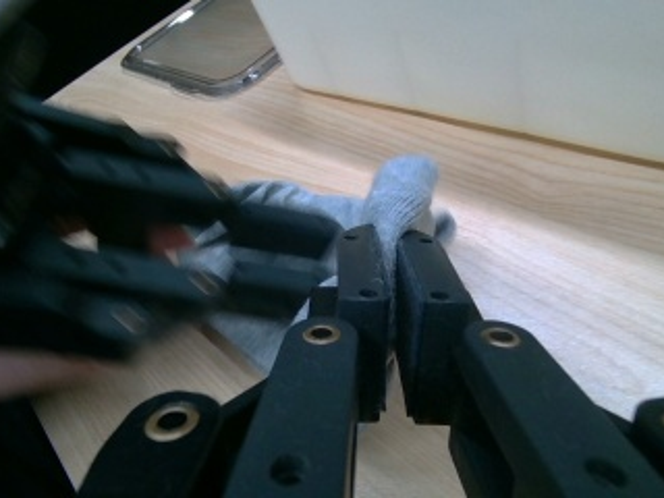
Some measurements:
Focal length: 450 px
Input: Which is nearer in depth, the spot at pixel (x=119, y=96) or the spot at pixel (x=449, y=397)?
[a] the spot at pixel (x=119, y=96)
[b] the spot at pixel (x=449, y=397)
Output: b
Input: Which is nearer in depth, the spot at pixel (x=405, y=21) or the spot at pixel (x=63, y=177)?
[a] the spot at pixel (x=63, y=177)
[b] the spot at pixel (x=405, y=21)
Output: a
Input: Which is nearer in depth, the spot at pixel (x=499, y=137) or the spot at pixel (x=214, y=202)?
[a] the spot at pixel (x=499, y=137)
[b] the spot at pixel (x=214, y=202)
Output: b
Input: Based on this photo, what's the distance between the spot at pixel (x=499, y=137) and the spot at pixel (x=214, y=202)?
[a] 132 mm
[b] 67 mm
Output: a
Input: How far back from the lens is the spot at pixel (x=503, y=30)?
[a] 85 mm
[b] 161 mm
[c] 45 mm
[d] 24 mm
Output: b
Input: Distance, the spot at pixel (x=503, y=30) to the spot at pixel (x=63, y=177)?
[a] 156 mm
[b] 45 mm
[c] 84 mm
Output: a
